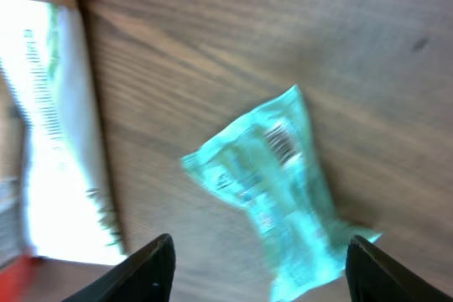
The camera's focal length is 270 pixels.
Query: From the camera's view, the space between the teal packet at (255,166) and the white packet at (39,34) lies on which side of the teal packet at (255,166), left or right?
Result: left
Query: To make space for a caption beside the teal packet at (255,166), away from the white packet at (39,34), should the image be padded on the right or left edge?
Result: right
